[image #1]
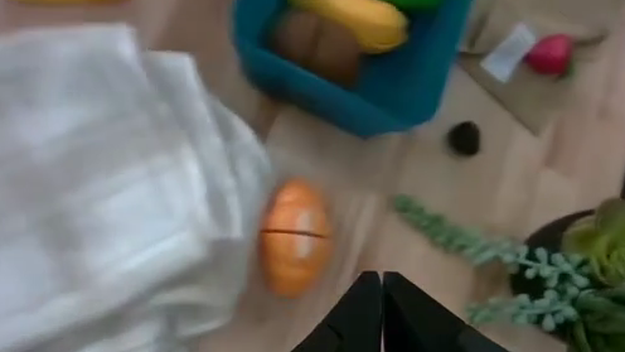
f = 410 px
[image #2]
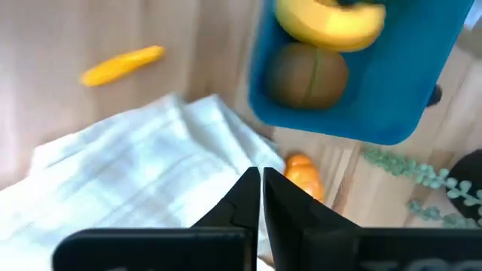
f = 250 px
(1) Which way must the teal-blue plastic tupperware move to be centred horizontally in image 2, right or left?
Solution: left
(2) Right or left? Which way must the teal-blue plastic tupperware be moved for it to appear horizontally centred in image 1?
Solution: left
